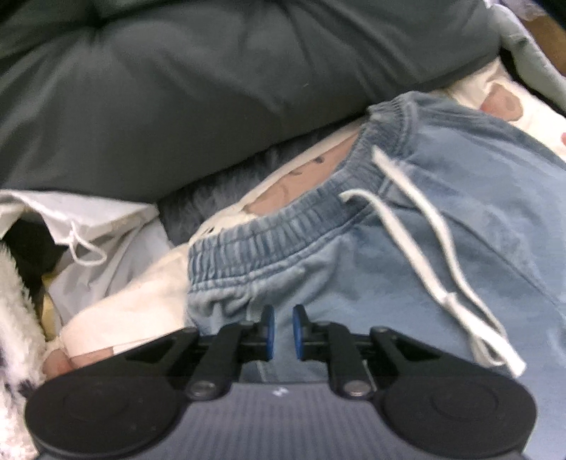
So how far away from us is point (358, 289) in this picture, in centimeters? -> About 18.4cm
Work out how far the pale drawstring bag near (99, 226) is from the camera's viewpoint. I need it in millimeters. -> About 168mm
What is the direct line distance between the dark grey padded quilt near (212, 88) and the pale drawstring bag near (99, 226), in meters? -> About 0.147m
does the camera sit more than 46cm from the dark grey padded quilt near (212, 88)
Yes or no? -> No
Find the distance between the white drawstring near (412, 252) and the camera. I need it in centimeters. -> About 18.4cm
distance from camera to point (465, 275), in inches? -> About 6.6in
